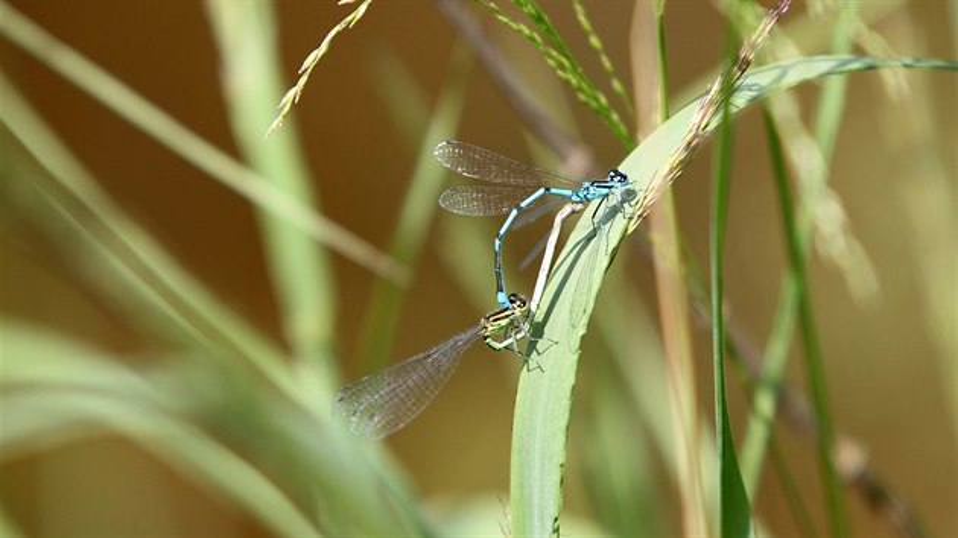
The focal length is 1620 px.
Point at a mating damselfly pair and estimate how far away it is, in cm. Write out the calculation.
Position in the image: (514, 310)
Opposite edges: (374, 435), (545, 170)
Size in pixels = sqrt((545 - 374)**2 + (435 - 170)**2) = 315 px
Physical size ~ 4.3 cm
Depth = focal length * physical size / size in pixels = 1620 * 4.3 / 315 = 22.1 cm
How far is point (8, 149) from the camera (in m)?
0.228
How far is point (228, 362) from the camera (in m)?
0.226
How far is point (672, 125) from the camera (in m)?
0.172
